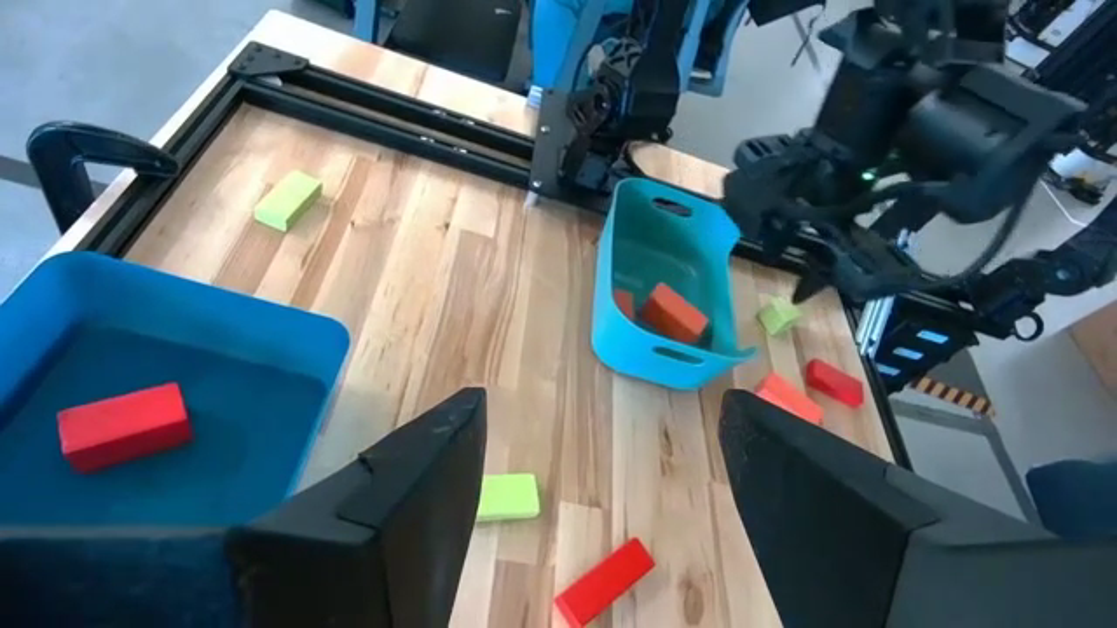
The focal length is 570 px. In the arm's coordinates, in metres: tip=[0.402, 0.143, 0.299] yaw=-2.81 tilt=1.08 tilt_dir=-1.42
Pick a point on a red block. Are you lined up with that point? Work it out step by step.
Red block: pixel (114, 430)
Going straight down, the gripper lands: below the image
Error right in the image ≈ -0.200 m
Error up in the image ≈ 0.107 m
Image right, in the arm's axes = (cos(yaw), sin(yaw)) = (cos(-2.81), sin(-2.81)) = (-0.946, -0.326)
Image up, in the arm's axes = (-sin(yaw), cos(yaw)) = (0.326, -0.946)
Move = error right · image right + error up · image up = -0.200 · (-0.946, -0.326) + 0.107 · (0.326, -0.946) = (0.224, -0.036) m
Goal = tip + move = (0.402, 0.143) + (0.224, -0.036) = (0.626, 0.107) m
Distance to move = √(0.224² + (-0.036)²) = 0.227 m
Lined up (within 0.02 m)? 0.227 ≥ 0.02, so no
